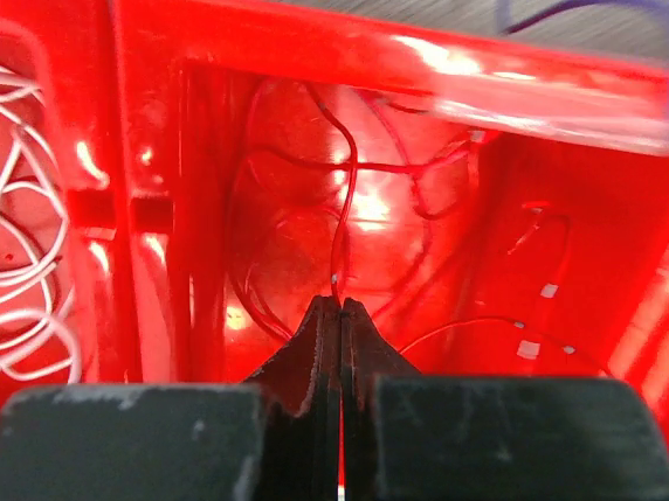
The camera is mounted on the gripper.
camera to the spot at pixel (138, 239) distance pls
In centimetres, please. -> It's about 8.4 cm away.
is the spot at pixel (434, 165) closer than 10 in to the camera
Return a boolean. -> True
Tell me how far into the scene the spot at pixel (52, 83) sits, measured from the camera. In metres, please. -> Approximately 0.072 m.
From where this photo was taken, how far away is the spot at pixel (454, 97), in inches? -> Looks like 3.0 in.
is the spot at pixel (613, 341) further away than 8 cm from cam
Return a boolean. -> True
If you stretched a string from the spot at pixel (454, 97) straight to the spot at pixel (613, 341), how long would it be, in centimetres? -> About 7.9 cm apart.
